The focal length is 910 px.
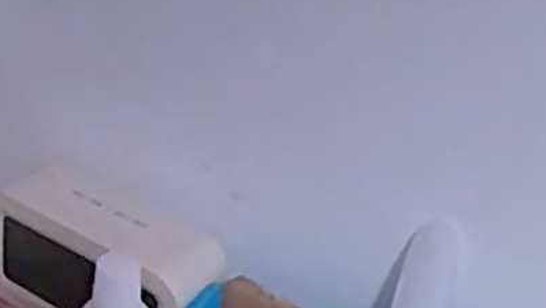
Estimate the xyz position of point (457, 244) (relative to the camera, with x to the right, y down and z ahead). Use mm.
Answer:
(88, 43, 443)

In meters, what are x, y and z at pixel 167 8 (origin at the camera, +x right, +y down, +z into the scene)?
(-0.060, -0.083, 0.517)

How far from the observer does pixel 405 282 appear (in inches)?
17.59

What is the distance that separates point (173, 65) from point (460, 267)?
0.200 metres

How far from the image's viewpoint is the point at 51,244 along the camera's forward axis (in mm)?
489

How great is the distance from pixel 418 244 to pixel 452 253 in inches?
0.68

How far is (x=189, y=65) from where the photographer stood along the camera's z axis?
52.4cm

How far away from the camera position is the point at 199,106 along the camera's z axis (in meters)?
0.505

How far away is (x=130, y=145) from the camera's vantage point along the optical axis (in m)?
0.538

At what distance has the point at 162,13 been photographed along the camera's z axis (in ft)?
1.700

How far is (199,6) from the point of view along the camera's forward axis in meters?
0.513

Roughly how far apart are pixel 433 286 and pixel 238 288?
9.8 cm

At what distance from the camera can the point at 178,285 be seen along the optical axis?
1.517 feet

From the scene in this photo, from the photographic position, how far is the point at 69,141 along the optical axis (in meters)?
0.553

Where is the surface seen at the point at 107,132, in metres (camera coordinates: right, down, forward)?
(-0.099, -0.013, 0.539)
